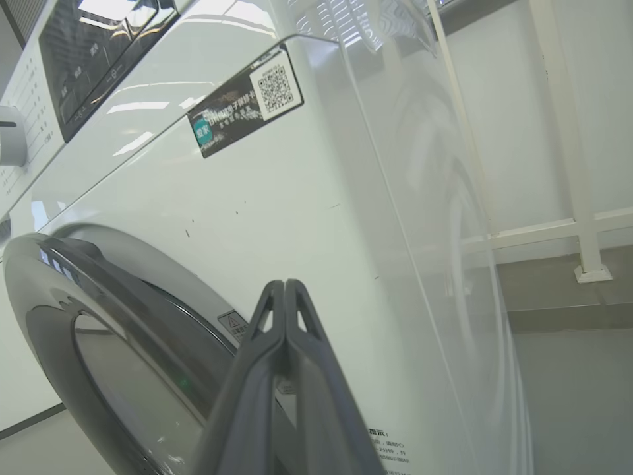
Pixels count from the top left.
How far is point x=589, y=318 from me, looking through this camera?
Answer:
72.1 cm.
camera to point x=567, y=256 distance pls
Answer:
83.4 cm.
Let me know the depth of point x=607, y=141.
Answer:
69.4 cm.
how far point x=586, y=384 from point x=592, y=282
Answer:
24.4 cm.
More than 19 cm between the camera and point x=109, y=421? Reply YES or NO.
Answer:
YES.
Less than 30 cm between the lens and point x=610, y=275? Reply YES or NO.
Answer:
NO.
